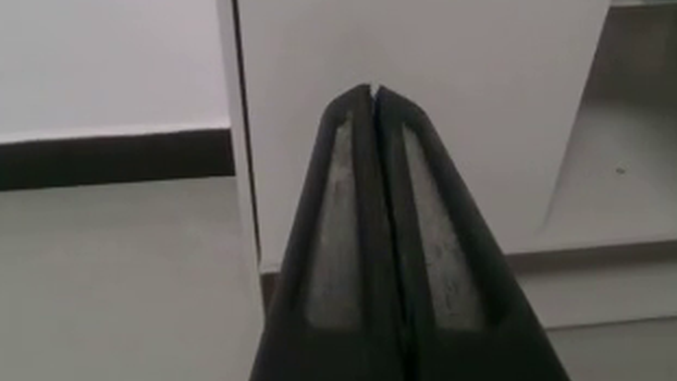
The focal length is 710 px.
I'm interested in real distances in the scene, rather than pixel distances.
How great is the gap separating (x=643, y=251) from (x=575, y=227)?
17.7 centimetres

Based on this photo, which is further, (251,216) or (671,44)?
(671,44)

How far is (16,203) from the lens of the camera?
0.876 m

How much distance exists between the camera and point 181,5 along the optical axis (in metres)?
0.745

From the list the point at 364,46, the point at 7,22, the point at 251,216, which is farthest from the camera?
the point at 7,22

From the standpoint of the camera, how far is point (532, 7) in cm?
47.3

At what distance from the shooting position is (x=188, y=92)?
2.712ft

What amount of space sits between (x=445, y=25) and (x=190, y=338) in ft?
1.510

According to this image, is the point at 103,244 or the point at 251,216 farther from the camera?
the point at 103,244

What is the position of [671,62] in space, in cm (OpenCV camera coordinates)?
(39.5, -15.3, 84.8)

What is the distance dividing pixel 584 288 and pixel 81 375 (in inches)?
21.20

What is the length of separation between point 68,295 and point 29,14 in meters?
0.311

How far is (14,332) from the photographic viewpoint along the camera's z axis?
2.513 ft

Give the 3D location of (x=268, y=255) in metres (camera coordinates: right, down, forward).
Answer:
(-0.059, 0.054, 0.601)

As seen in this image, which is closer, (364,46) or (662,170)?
(364,46)

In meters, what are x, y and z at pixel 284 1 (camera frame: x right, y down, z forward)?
(-0.034, -0.117, 0.433)

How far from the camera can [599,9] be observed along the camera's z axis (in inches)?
19.00

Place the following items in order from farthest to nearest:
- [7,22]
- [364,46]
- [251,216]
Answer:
[7,22] > [251,216] > [364,46]

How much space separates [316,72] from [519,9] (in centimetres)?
14.2

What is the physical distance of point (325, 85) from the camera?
48.7 centimetres

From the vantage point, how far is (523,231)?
64.9 cm

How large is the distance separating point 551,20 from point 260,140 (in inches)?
8.63

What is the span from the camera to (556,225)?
688mm
